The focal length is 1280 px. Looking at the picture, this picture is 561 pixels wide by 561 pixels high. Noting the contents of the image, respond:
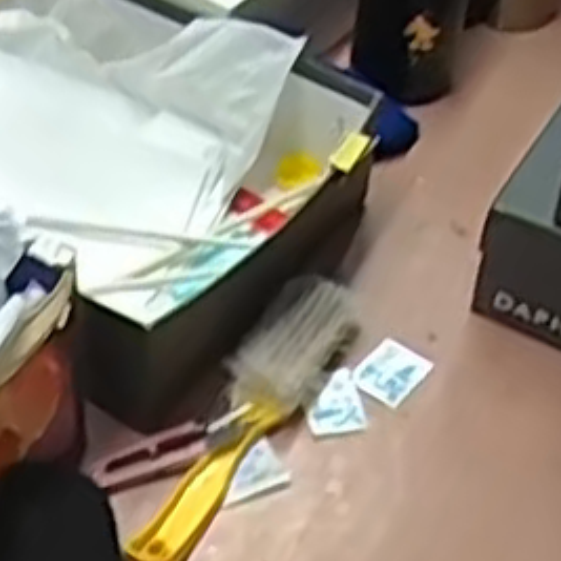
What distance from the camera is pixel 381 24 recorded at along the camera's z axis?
0.933m

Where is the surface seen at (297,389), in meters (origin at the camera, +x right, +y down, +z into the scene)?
(0.009, 0.063, 0.760)

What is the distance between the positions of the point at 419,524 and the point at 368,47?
0.384 metres

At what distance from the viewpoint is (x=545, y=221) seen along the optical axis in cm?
76.4

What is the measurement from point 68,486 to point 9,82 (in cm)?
29.9

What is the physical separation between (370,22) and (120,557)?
448 mm

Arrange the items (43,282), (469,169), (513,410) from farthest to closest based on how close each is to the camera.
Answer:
(469,169), (513,410), (43,282)

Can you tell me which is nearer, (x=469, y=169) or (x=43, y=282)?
(x=43, y=282)

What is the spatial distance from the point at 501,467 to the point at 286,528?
131 millimetres

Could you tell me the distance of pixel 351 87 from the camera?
0.840 m

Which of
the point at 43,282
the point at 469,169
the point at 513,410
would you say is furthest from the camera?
the point at 469,169

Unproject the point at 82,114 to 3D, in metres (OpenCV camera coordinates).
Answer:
(-0.132, -0.111, 0.848)

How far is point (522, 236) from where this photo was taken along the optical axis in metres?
0.782

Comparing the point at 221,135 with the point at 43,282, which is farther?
the point at 221,135

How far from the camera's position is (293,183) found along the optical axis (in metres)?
0.888

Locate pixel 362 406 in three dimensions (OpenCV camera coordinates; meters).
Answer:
(0.048, 0.075, 0.787)

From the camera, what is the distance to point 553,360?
0.821 m

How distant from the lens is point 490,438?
0.777 m

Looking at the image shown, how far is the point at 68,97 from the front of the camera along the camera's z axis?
0.848 m

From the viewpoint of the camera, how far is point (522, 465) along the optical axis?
2.504ft

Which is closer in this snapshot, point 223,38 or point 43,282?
point 43,282

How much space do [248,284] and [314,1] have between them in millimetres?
277

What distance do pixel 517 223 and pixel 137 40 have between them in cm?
31.0
